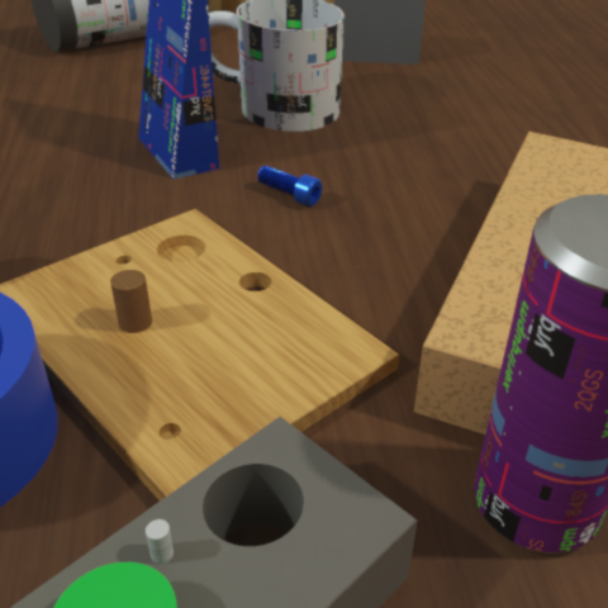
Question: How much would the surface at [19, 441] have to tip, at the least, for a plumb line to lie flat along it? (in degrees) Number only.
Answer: 0

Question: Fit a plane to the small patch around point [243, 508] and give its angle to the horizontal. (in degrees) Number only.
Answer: 90

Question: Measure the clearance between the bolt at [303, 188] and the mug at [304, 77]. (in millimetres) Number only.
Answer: 79

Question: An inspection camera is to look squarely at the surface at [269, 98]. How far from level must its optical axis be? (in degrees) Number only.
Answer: 1

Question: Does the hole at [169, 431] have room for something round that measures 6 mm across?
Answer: Yes

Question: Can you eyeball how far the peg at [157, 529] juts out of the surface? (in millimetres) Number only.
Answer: 13

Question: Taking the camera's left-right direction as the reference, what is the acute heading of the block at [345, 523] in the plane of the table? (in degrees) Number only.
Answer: 44

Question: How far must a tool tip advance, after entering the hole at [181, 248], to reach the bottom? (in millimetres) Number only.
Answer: 7

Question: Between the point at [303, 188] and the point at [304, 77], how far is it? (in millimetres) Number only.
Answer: 114

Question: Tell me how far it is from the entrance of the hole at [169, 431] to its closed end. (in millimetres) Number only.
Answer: 5

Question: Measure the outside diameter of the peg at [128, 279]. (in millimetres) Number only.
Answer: 16

